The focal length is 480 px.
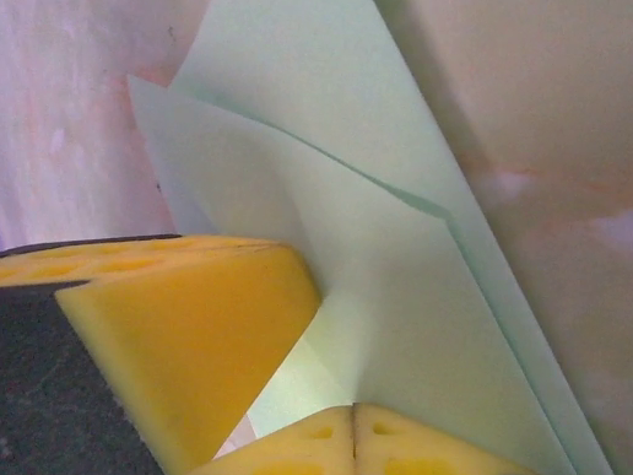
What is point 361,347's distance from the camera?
3.53 inches

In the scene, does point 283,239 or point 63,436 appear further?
point 283,239

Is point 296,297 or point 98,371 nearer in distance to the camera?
point 98,371

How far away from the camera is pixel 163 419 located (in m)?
0.071

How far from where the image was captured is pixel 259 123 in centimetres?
9.6

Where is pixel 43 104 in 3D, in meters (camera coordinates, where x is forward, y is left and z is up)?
(0.223, 0.124, 0.060)

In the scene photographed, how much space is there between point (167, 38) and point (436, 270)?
0.293 feet

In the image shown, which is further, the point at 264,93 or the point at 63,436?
the point at 264,93

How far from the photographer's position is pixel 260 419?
130 mm

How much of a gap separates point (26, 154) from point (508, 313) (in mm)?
294

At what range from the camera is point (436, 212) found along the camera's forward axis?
6.9cm

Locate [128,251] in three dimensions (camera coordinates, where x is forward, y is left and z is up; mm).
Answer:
(101, 39, -3)

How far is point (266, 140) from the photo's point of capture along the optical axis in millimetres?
95

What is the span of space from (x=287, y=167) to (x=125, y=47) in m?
0.078

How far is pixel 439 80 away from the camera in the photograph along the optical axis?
6.3cm

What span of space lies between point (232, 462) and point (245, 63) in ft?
0.237

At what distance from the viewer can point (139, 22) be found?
0.128 meters

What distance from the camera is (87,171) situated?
19.6cm

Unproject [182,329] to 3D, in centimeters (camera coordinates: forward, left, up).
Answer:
(7.4, 2.1, -1.4)

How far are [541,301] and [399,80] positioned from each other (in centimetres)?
3.6

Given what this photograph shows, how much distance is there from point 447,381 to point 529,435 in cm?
1.4
